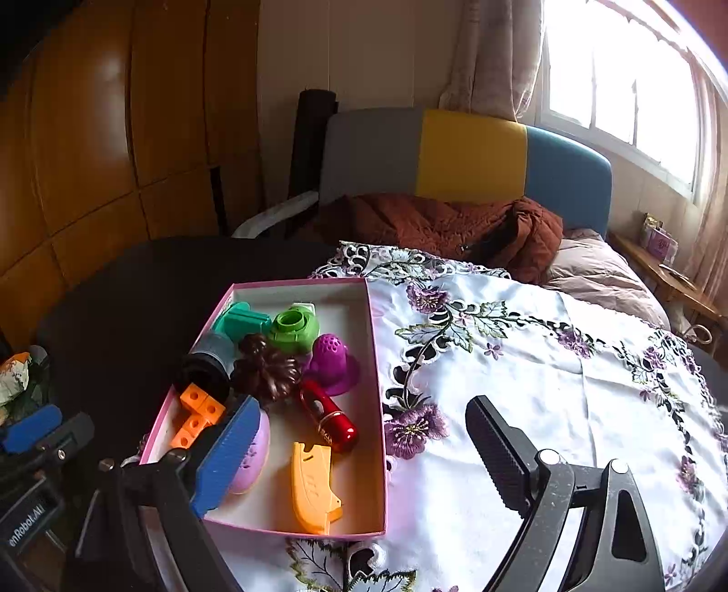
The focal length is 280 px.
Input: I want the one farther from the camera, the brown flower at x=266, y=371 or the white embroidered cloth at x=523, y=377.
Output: The white embroidered cloth is deeper.
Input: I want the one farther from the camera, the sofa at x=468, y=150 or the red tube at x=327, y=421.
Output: The sofa is deeper.
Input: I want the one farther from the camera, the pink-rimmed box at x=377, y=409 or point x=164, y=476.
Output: The pink-rimmed box at x=377, y=409 is deeper.
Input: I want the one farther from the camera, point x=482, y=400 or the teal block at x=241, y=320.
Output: The teal block at x=241, y=320 is deeper.
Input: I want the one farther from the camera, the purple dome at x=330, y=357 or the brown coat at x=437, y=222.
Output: The brown coat is deeper.
